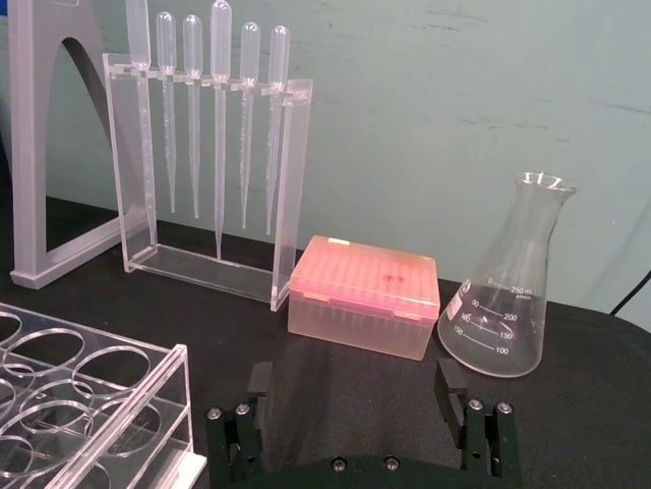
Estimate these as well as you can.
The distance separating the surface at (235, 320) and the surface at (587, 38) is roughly 0.647 metres.
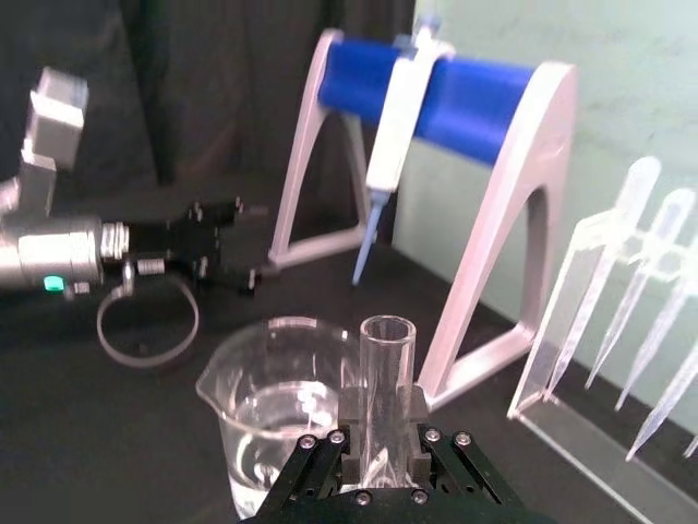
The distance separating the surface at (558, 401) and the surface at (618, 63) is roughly 0.489 metres.
